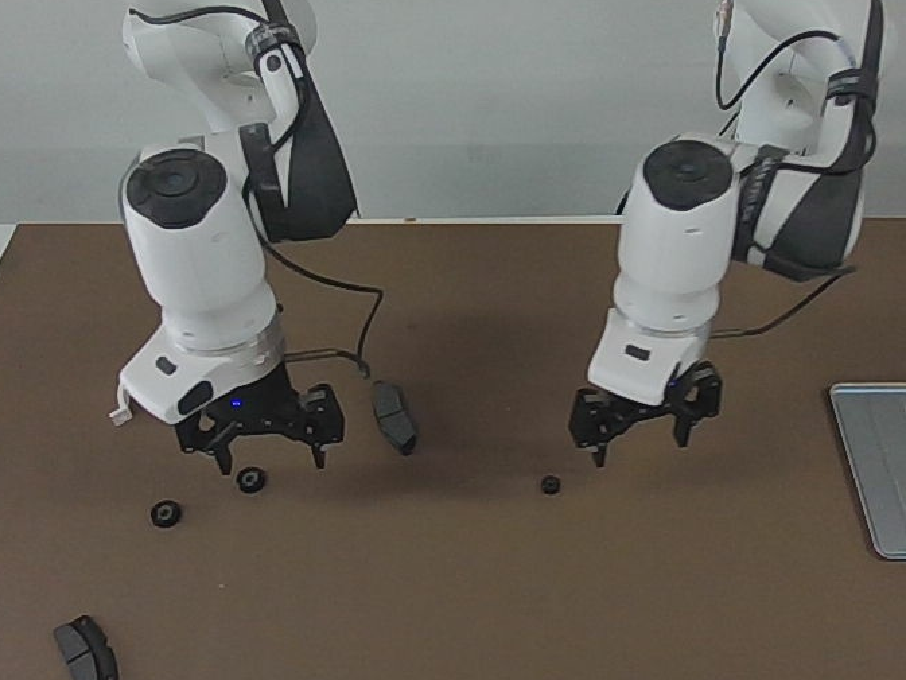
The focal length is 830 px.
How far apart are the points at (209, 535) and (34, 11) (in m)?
1.248
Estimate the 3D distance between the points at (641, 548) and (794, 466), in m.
0.223
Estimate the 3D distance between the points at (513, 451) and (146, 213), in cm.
55.1
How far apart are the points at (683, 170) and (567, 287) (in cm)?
56.1
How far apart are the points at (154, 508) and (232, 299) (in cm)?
44.1
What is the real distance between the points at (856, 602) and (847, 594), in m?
0.012
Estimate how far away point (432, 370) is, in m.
1.080
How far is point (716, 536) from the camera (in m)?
0.949
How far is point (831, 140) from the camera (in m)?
0.675
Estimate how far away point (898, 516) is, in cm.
96.4
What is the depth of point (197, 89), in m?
1.136
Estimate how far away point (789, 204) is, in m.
0.655
